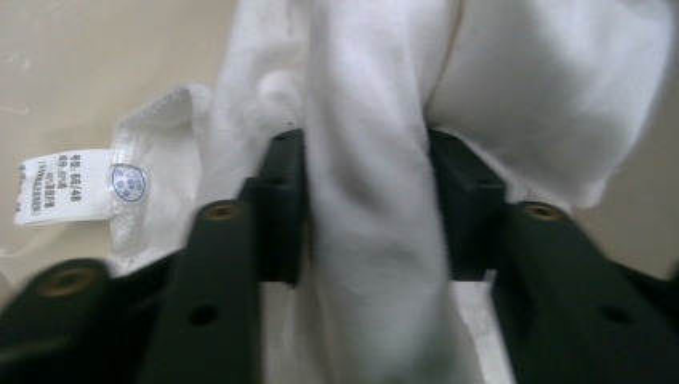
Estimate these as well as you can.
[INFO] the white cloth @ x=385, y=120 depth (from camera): 8.8 cm.
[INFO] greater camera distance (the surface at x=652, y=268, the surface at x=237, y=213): The surface at x=652, y=268.
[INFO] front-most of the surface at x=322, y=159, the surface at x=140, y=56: The surface at x=322, y=159.
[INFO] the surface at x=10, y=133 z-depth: 12.0 cm.
